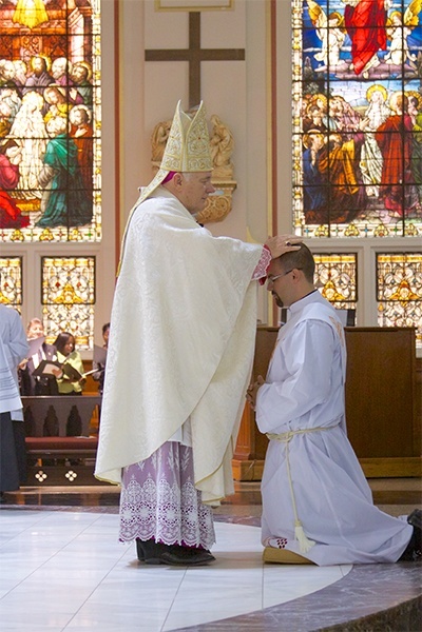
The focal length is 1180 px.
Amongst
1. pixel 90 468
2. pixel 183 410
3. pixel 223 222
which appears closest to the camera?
pixel 183 410

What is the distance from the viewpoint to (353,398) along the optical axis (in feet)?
32.9

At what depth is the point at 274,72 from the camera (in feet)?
46.0

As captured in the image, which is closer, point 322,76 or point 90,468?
point 90,468

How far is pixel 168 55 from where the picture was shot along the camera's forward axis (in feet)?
44.5

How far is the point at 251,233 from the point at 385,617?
9917 millimetres

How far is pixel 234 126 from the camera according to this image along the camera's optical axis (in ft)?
44.5

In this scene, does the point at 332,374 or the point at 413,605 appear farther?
the point at 332,374

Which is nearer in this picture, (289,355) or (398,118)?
(289,355)

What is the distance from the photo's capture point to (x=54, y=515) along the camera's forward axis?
7152 millimetres

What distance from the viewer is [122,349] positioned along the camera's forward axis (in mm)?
5141

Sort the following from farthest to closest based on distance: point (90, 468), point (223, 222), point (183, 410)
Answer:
1. point (223, 222)
2. point (90, 468)
3. point (183, 410)

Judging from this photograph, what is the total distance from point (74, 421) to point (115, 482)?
5959 millimetres

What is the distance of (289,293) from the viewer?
5.25 meters

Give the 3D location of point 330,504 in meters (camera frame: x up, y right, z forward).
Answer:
(-0.79, 0.50, 4.97)

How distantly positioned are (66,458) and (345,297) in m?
4.94

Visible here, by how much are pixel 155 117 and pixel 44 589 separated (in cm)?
961

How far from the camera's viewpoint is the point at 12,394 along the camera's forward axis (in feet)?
28.4

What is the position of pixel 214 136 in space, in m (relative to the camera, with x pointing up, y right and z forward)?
(2.05, 0.04, 13.47)

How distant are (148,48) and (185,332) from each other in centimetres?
912

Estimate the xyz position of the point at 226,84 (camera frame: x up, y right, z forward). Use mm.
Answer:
(2667, 176, 13602)

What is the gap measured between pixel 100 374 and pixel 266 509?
6744 millimetres

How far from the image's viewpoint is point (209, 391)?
5078 millimetres
